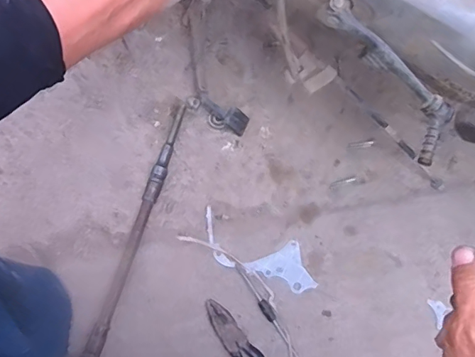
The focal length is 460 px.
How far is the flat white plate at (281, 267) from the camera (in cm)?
63.8
